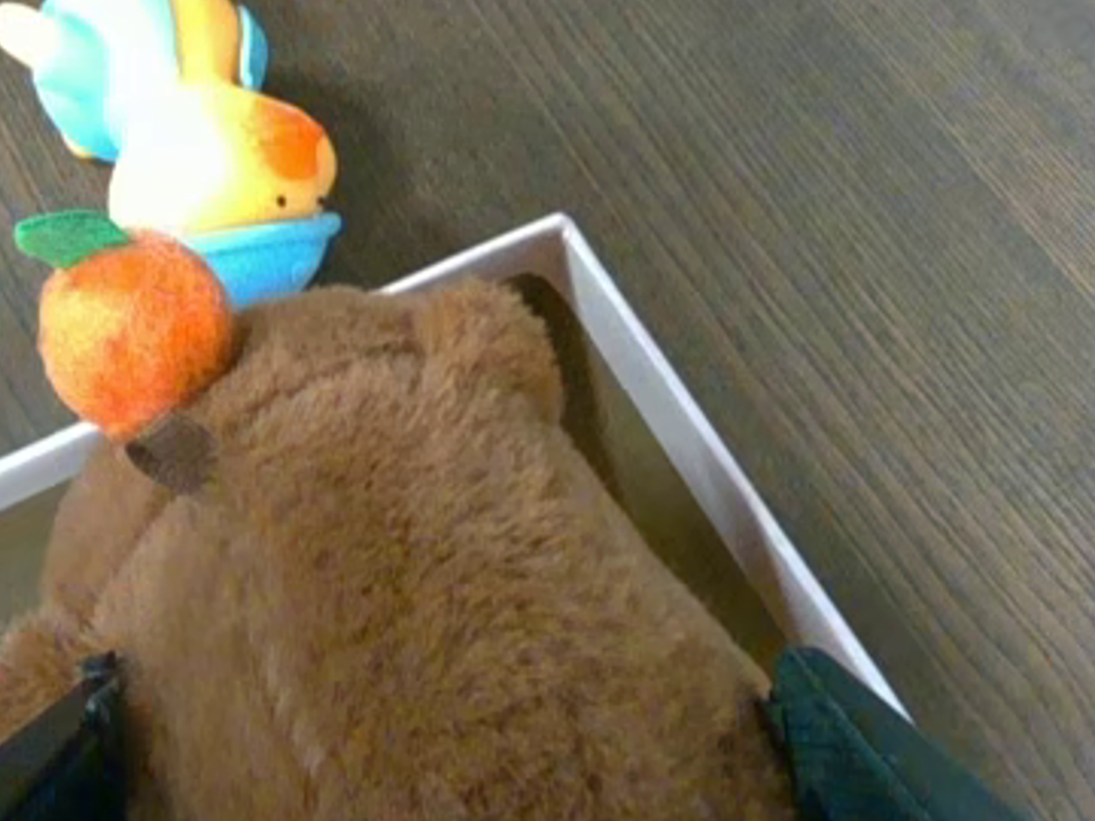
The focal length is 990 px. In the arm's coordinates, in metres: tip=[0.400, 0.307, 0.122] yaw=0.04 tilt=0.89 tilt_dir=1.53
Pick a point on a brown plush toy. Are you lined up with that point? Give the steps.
Brown plush toy: at (439, 688)
Going straight down, the gripper lands at: (433, 711)
Gap right in the image ~ -0.001 m
Gap up in the image ~ 0.000 m
Image right, in the arm's axes = (cos(yaw), sin(yaw)) = (cos(0.04), sin(0.04)) = (0.999, 0.040)
Image up, in the arm's axes = (-sin(yaw), cos(yaw)) = (-0.040, 0.999)
Move = gap right * image right + gap up * image up = -0.001 * (0.999, 0.040) + 0.000 * (-0.040, 0.999) = (-0.001, 0.000) m
Goal = tip + move = (0.400, 0.307) + (-0.001, 0.000) = (0.399, 0.307) m
Length of the move = sqrt((-0.001)**2 + 0.000**2) = 0.001 m
Lined up (within 0.02 m)? 0.001 < 0.02, so yes
